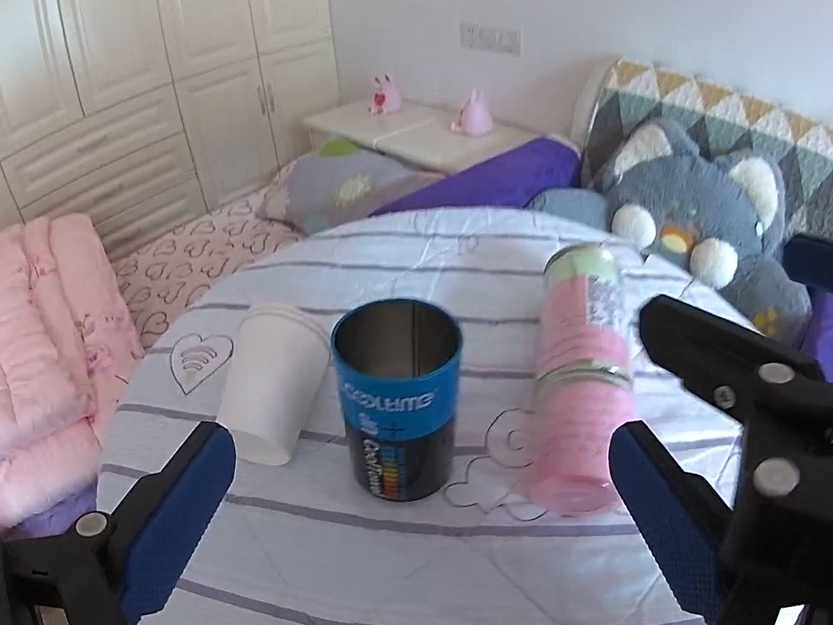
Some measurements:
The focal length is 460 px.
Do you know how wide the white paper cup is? 6.0 cm
